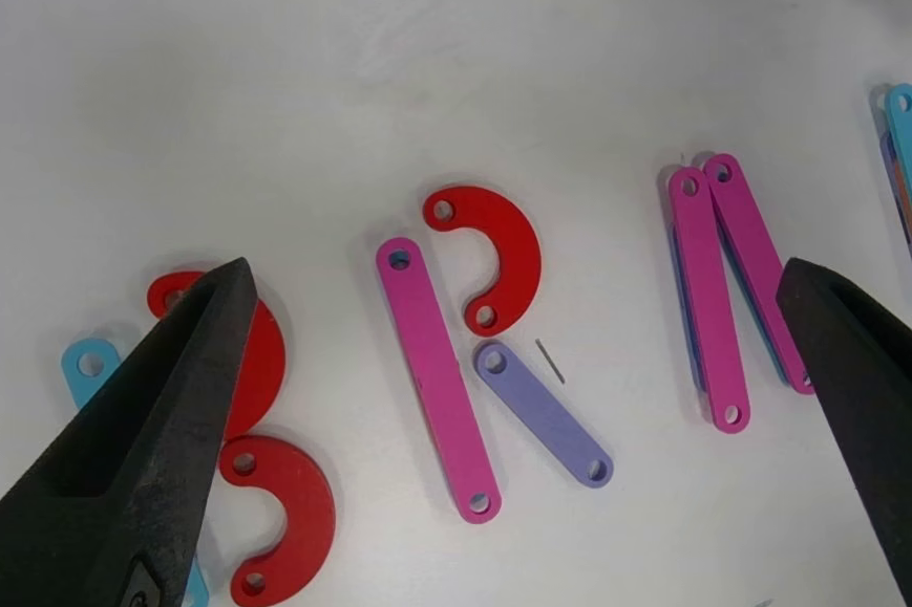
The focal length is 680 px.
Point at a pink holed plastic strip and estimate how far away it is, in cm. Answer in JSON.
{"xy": [417, 316], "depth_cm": 29.2}
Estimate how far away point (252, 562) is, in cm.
28.0
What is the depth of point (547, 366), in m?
0.317
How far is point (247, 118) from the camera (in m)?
0.284
